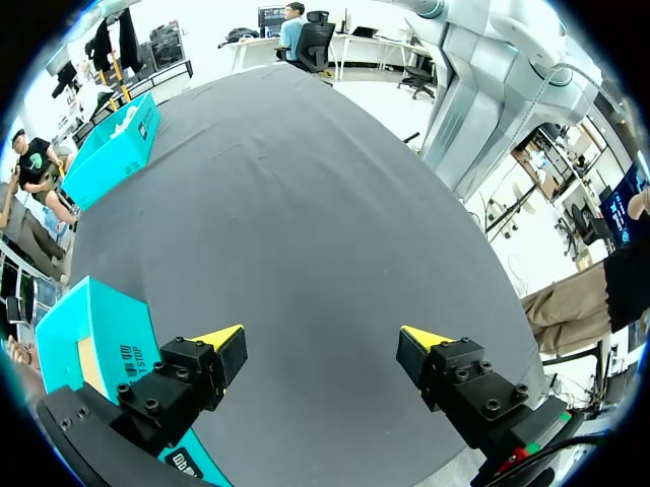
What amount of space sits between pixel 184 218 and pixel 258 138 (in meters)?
0.260

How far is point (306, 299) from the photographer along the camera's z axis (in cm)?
29.8

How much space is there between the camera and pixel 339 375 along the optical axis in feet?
0.832

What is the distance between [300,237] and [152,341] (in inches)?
11.92

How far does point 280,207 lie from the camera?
0.365 meters

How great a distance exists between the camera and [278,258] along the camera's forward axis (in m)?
0.323

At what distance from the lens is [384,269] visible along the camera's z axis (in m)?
0.326

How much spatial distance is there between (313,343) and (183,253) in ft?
0.857

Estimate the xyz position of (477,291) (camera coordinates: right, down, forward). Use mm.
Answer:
(286, 80, 317)

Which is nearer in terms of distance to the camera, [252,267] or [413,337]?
[413,337]

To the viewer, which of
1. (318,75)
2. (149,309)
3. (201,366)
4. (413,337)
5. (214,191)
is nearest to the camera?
(201,366)

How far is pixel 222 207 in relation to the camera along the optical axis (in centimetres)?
35.8

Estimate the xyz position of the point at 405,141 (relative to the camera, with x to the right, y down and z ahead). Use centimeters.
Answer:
(42.9, -55.9, 96.0)

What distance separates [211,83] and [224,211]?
0.842 metres

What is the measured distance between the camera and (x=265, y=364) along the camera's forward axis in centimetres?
25.3

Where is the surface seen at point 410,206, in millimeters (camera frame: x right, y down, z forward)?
(169, -82, 387)

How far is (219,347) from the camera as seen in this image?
78 mm

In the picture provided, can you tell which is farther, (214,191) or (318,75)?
(318,75)

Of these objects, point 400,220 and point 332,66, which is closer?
point 400,220

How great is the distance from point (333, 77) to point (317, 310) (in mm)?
3335

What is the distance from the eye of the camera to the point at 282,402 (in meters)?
0.231

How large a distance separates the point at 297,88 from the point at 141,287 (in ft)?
2.494

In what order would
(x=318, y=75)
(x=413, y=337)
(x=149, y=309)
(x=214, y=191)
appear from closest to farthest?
1. (x=413, y=337)
2. (x=149, y=309)
3. (x=214, y=191)
4. (x=318, y=75)
